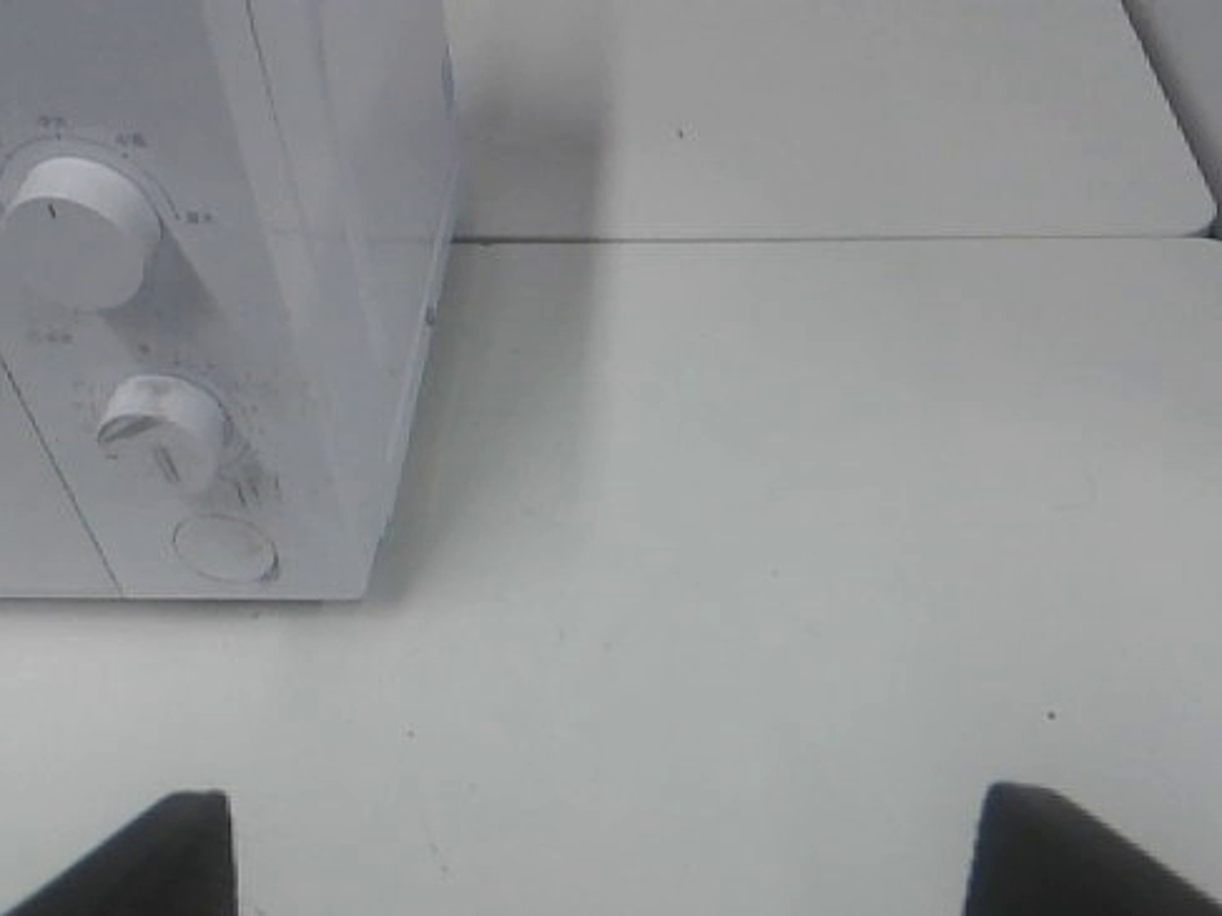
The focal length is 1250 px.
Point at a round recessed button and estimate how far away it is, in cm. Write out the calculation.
Pixel: (217, 545)
Endpoints: (174, 549), (274, 549)
Span in the image = 274 − 174 = 100 px
True span ≈ 3.6 cm
Distance = focal length × true span ÷ span in the image = 1250 × 3.6 ÷ 100 = 45.0 cm
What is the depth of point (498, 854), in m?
0.416
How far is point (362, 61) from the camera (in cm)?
44.3
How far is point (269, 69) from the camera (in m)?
0.343
